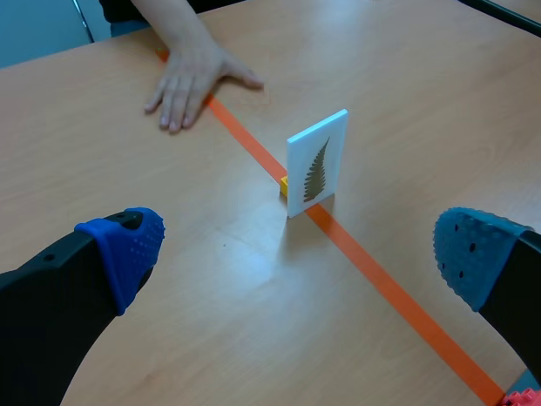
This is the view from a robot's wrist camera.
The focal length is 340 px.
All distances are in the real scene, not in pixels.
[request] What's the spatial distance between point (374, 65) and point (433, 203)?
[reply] approximately 26.8 cm
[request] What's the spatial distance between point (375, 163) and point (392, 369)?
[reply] approximately 23.1 cm
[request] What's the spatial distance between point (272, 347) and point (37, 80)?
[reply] approximately 48.8 cm
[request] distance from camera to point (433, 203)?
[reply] approximately 37.8 cm
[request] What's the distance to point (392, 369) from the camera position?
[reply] approximately 27.4 cm
